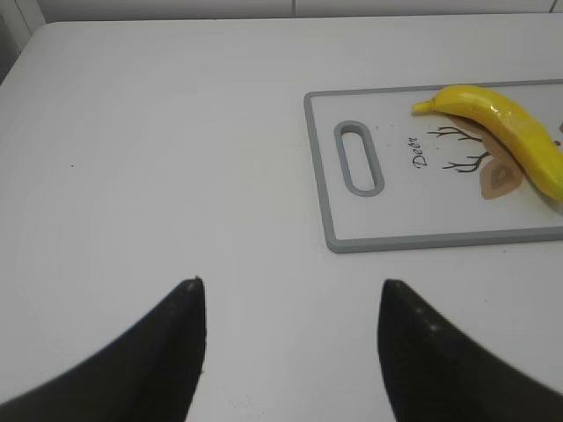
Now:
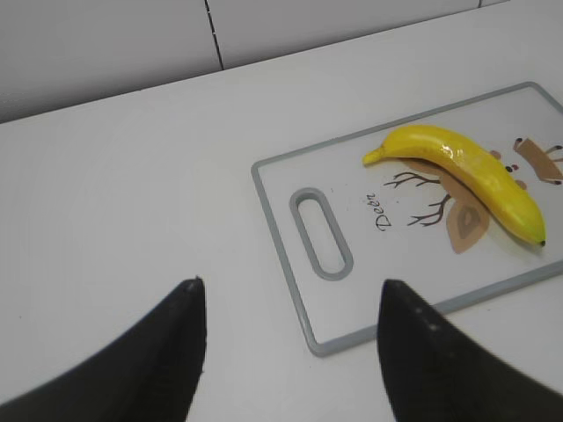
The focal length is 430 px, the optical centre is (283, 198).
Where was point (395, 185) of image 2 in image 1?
[438, 135]
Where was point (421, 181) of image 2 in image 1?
[464, 137]
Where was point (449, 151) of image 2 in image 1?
[497, 112]
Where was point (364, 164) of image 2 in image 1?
[412, 113]
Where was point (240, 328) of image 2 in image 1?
[267, 216]
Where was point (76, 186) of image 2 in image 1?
[141, 79]
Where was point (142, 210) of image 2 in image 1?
[197, 109]
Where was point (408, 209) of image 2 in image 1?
[446, 156]
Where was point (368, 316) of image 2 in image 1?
[390, 230]
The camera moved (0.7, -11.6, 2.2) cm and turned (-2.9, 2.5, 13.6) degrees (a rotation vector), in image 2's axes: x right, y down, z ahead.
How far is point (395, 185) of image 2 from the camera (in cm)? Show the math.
Same point in image 1: (438, 135)
Lens distortion: small
With the camera's turn undone = (438, 135) rotated by (2.9, -2.5, -13.6) degrees = (397, 81)
Shift in y = 81 - 185 = -104 px
Pixels from centre = 81 - 198 = -117 px
Depth = (focal length · move down - pixels from centre · move ahead) / shift = (430 · (-11.6) - (-117) · 2.2) / (-104) = (-4988 - (-257.4)) / (-104) = -4730.6 / (-104) = 45.5 cm
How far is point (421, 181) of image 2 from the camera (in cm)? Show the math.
Same point in image 1: (464, 137)
Lens distortion: small
With the camera's turn undone = (464, 137) rotated by (2.9, -2.5, -13.6) degrees = (423, 77)
Shift in y = 77 - 181 = -104 px
Pixels from centre = 77 - 198 = -121 px
Depth = (focal length · move down - pixels from centre · move ahead) / shift = (430 · (-11.6) - (-121) · 2.2) / (-104) = (-4988 - (-266.2)) / (-104) = -4721.8 / (-104) = 45.4 cm
